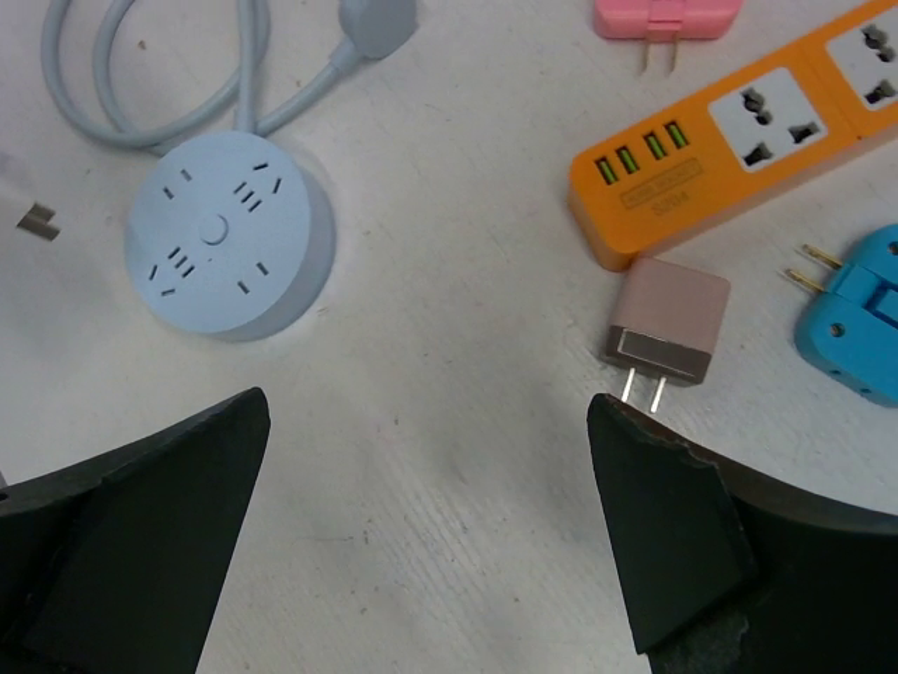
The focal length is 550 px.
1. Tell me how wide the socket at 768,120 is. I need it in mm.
34 millimetres
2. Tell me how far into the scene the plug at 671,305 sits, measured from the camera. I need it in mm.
221 millimetres
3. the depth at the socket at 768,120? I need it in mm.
220 millimetres
